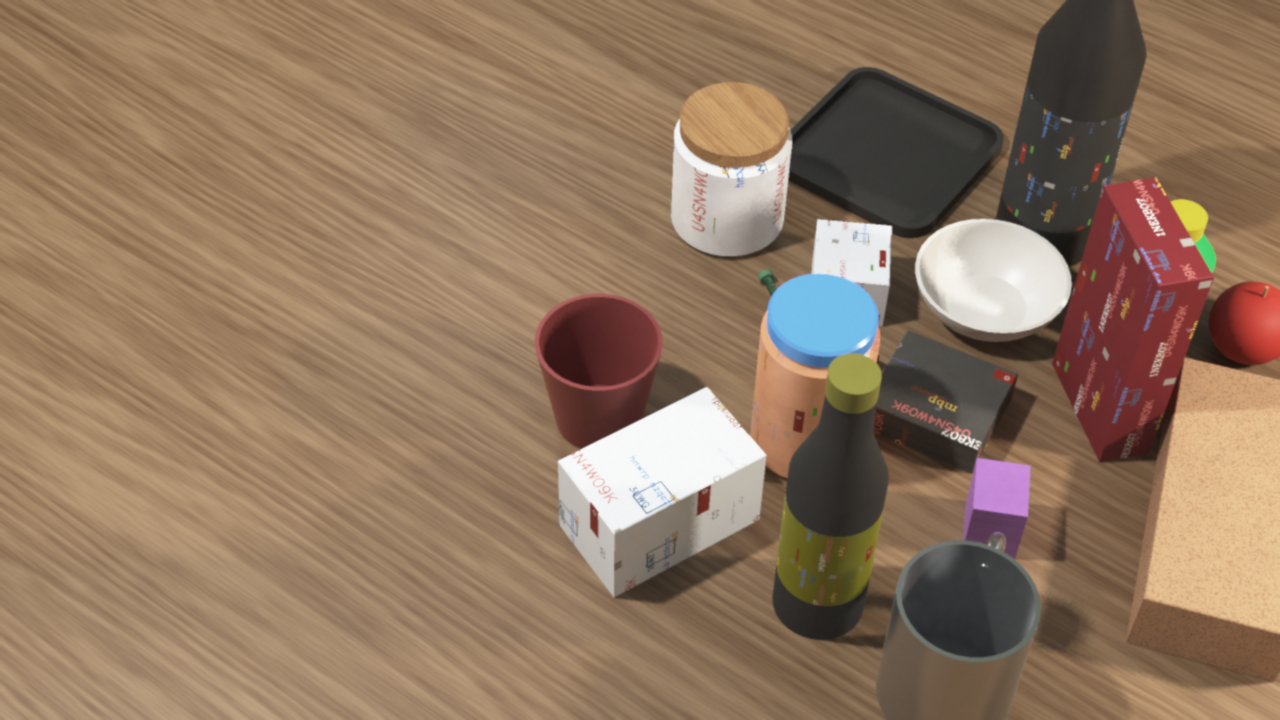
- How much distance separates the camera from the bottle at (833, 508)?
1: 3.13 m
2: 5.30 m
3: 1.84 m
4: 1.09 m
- 4: 1.09 m
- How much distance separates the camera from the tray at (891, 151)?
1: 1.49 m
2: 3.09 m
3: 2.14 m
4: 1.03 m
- 1: 1.49 m
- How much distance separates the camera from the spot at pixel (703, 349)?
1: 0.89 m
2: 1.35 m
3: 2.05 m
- 2: 1.35 m
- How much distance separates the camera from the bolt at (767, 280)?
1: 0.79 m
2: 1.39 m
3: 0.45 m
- 2: 1.39 m
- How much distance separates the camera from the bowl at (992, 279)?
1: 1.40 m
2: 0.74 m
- 1: 1.40 m
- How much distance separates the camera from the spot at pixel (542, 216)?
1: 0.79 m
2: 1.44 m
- 2: 1.44 m
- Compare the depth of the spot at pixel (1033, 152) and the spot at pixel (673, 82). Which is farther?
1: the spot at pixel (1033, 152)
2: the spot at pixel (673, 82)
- 2: the spot at pixel (673, 82)
